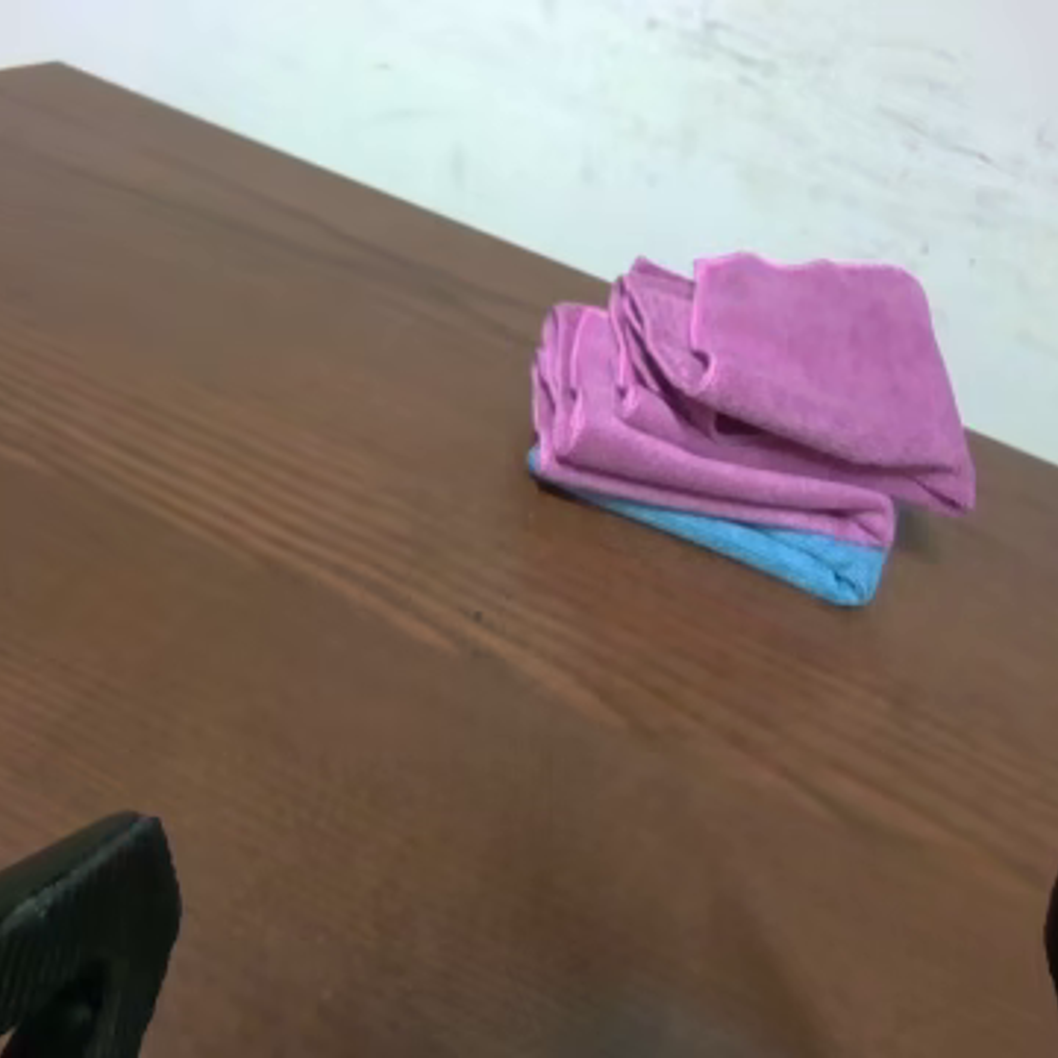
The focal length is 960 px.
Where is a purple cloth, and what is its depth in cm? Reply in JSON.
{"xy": [786, 368], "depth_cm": 37.8}
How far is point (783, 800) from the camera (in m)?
0.316
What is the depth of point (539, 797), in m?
0.289
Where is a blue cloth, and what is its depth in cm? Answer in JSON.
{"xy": [830, 568], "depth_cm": 40.1}
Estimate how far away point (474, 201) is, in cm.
63.8
